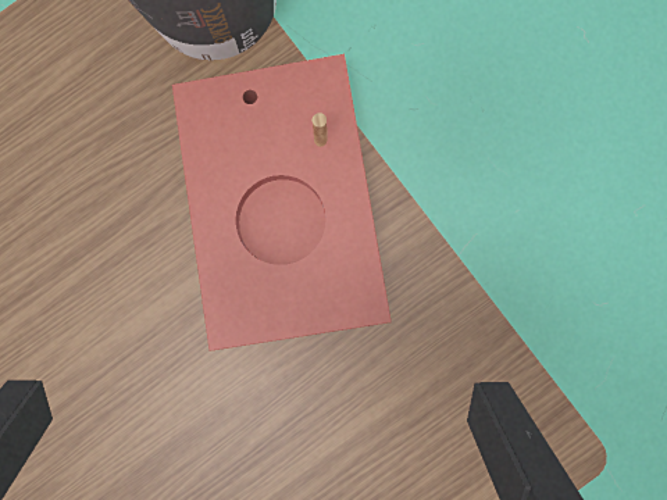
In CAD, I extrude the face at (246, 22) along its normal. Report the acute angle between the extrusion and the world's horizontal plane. around 7 deg
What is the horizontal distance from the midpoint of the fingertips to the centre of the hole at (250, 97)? around 14.2 centimetres
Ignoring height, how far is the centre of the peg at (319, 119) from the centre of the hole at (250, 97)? around 4.8 centimetres
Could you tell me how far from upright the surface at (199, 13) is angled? around 5 deg
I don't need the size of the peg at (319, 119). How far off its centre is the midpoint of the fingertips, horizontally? around 11.3 centimetres
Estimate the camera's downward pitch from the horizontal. around 85 deg
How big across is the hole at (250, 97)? around 0.9 centimetres
